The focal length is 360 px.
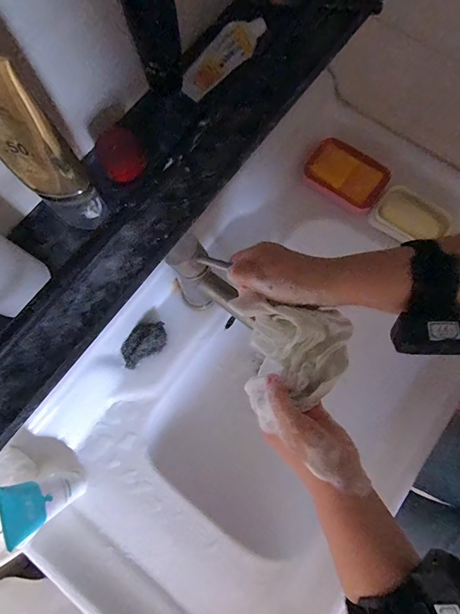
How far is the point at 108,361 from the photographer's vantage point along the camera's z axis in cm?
53.3

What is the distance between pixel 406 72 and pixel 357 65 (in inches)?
2.91

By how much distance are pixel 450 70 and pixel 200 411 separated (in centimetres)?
62.0

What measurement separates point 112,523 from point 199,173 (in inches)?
19.14

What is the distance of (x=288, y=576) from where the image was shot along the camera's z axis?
495mm

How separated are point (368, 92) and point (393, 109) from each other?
48 mm

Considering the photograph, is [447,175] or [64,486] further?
[447,175]

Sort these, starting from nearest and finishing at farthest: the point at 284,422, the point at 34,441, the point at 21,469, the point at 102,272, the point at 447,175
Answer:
1. the point at 102,272
2. the point at 284,422
3. the point at 21,469
4. the point at 34,441
5. the point at 447,175

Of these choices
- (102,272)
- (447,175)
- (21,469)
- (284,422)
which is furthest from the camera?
(447,175)

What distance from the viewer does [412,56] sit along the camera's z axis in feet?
1.60

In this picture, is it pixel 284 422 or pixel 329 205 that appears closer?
pixel 284 422

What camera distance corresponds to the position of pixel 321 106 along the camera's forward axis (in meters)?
0.61

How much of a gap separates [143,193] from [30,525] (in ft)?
1.22

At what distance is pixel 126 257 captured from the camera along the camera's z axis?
0.26m

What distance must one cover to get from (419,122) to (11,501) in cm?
74.8

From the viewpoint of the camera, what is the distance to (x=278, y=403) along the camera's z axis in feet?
1.12

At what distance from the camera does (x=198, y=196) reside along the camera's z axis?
276 mm

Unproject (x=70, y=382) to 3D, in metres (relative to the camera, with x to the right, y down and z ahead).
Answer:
(-0.228, 0.108, 0.510)

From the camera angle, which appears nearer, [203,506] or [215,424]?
[203,506]

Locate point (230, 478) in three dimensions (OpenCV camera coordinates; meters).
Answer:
(0.000, 0.279, 0.582)

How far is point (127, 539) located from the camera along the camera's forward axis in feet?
1.63

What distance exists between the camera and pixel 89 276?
25.7cm

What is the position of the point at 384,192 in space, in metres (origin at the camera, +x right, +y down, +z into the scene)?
(0.254, -0.188, 0.587)
